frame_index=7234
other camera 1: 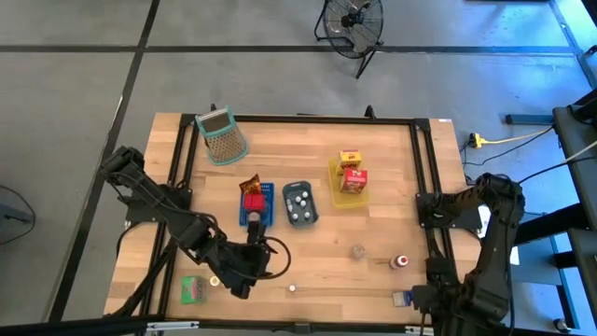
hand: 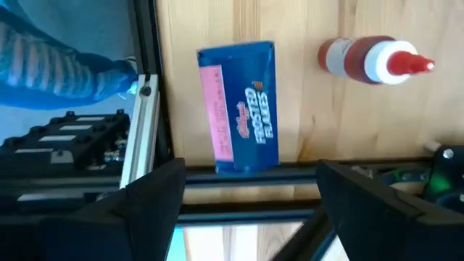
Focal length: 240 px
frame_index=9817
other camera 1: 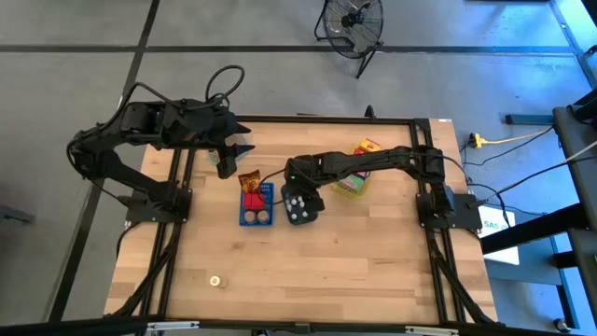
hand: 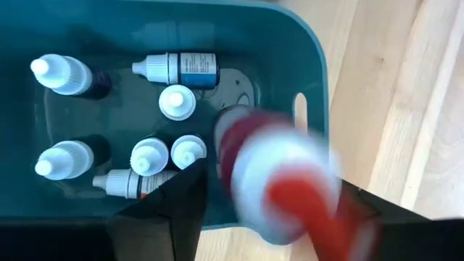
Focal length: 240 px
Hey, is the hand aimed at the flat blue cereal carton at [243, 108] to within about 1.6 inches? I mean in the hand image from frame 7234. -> Yes
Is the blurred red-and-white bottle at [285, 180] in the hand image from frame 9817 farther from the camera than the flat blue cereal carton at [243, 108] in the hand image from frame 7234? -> No
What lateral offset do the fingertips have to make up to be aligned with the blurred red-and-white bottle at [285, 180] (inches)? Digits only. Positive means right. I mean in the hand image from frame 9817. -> 0.2
